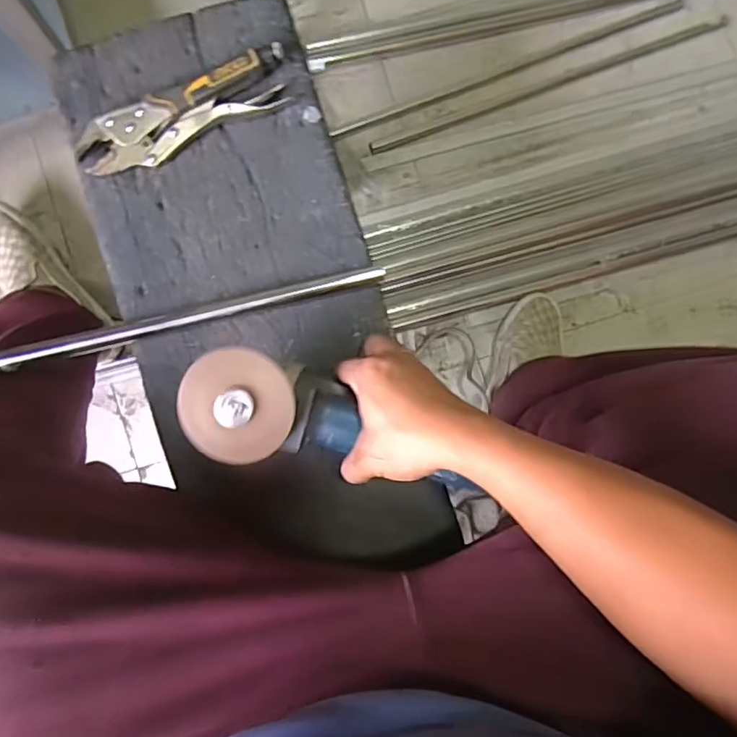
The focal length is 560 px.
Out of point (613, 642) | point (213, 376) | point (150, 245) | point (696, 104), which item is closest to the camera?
point (613, 642)

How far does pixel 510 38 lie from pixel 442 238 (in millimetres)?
383

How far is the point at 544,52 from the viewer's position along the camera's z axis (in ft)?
3.34

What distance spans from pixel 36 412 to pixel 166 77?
357mm

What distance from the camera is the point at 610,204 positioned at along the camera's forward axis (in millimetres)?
954

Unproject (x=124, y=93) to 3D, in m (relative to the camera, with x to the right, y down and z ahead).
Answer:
(-0.234, -0.263, 0.541)

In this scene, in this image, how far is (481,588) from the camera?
39.2 cm

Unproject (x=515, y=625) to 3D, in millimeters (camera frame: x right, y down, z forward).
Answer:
(99, 175, 379)

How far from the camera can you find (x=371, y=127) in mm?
962

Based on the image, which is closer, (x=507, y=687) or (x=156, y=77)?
(x=507, y=687)

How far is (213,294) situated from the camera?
548 mm

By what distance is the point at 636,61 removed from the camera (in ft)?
3.33

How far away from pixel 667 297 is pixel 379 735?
0.94 metres

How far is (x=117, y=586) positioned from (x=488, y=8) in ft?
3.48

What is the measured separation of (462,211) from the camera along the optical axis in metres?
0.95

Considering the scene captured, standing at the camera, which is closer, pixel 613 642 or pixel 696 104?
pixel 613 642

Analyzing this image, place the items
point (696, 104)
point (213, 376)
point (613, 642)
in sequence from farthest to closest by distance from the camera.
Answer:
point (696, 104) → point (213, 376) → point (613, 642)

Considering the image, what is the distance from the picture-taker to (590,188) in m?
0.95

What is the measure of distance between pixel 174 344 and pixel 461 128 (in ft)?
2.26

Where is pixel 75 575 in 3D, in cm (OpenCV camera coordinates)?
(-20.1, 14.2, 37.1)

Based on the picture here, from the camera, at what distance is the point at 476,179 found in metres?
0.97

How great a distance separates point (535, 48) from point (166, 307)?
840 mm
